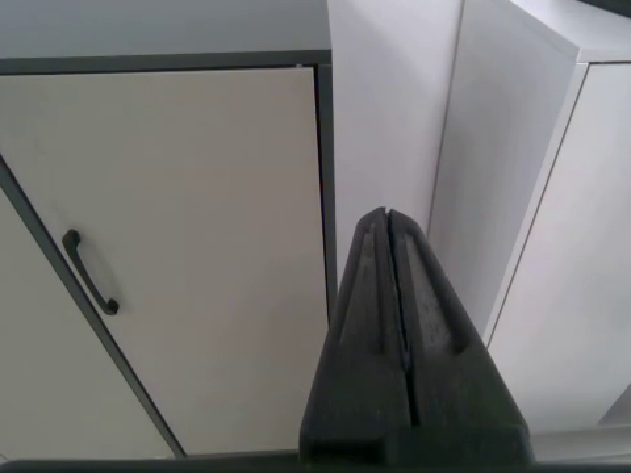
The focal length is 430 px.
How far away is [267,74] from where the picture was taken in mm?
327

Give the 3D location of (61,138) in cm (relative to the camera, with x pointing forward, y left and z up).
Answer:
(35.8, 20.2, 7.8)

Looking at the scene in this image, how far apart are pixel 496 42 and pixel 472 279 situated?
0.270 metres

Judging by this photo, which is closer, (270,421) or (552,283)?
(552,283)

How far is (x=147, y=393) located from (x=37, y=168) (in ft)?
1.088

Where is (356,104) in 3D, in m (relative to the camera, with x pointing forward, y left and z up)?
(0.630, -0.062, 0.195)

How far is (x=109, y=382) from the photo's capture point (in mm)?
553

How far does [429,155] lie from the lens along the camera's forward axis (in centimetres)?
67.2

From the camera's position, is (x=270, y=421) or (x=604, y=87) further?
(x=270, y=421)

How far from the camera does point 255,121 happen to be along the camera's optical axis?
349 millimetres

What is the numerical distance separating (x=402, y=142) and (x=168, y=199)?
0.397 meters

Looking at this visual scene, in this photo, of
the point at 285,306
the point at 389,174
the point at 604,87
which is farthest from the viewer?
the point at 389,174

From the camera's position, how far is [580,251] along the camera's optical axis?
0.394 m

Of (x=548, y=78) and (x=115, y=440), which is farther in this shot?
(x=115, y=440)

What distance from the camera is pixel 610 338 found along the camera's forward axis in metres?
0.485

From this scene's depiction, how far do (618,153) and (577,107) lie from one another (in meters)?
0.059

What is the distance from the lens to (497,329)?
468 millimetres

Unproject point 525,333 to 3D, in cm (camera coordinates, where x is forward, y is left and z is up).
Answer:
(47.3, -24.3, -11.2)

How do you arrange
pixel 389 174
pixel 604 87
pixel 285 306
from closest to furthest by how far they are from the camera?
pixel 604 87, pixel 285 306, pixel 389 174

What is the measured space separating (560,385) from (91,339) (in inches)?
23.56

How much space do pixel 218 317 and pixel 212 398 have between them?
0.167 meters

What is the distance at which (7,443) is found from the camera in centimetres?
64.1

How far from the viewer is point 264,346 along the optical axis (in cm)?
50.9
